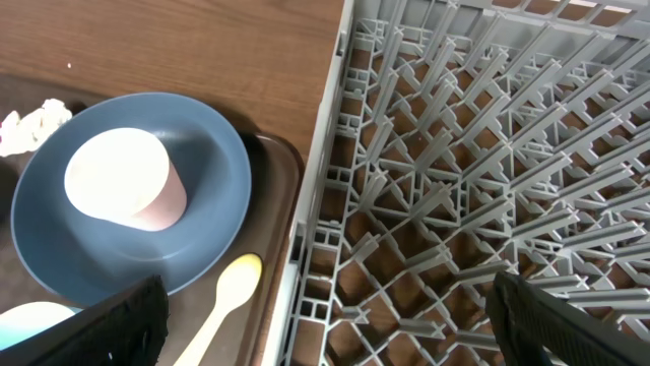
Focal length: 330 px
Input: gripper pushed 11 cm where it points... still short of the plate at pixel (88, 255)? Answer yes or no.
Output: yes
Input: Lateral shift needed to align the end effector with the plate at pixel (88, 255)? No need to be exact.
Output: 9 in left or so.
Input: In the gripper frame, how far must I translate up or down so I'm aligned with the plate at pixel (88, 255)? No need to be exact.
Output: Move the gripper 5 in down.
